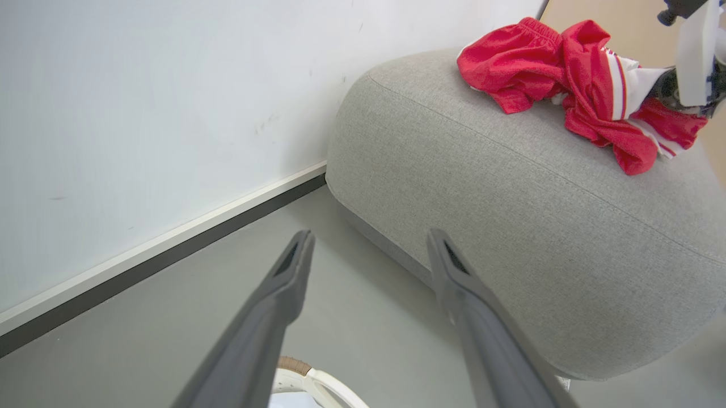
Looking at this photo, what's the depth of the dark baseboard at (142, 266) (cm)? Answer in JSON.
=> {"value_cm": 44.1}
Of the two, the point at (290, 63) and the point at (85, 144), which one is farther back? Answer in JSON.
=> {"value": "point at (290, 63)"}
From the camera, how far is the point at (301, 366) (cm)? Answer in JSON.
=> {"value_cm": 27.7}
I need to know: is the point at (408, 132) over 80 cm from the camera? Answer in JSON.
=> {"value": false}
How much distance lies between the dark baseboard at (142, 266) and the point at (290, 63), point to point (cm)? Answer in JSON.
=> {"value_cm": 41.5}
Need depth of the point at (572, 292) from the camera. Answer in cm. Answer in JSON.
=> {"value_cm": 31.5}
